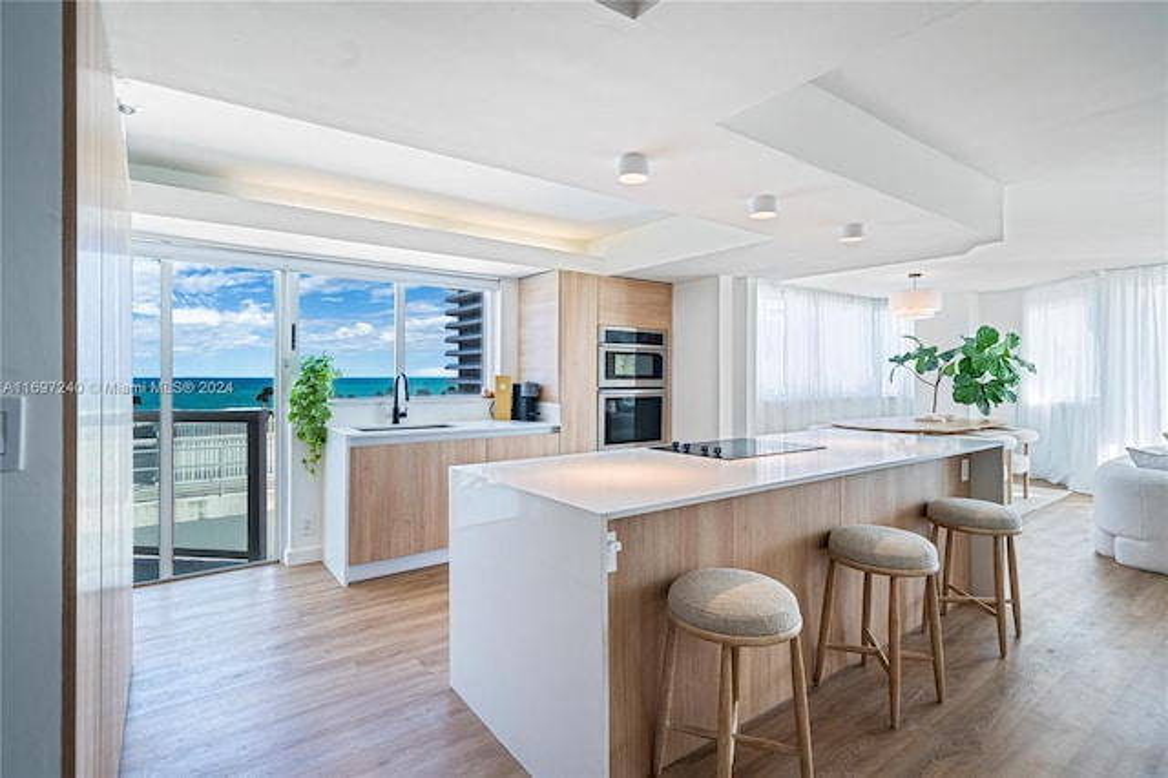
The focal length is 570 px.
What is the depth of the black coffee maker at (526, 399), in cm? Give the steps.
Endpoints: (526, 381), (526, 421)
True size ≈ 32.8 cm
Size in the image = 421 - 381 = 40 px
Depth = focal length · true size / size in the image = 570 · 32.8 / 40 = 467.4 cm
